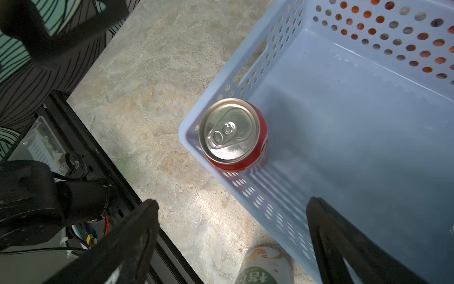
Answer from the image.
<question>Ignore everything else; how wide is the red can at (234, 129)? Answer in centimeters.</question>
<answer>6 centimeters</answer>
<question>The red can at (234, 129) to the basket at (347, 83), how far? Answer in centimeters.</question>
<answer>20 centimeters</answer>
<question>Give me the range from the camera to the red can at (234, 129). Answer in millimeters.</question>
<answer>141 millimeters</answer>
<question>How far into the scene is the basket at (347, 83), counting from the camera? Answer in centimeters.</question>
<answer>23 centimeters</answer>
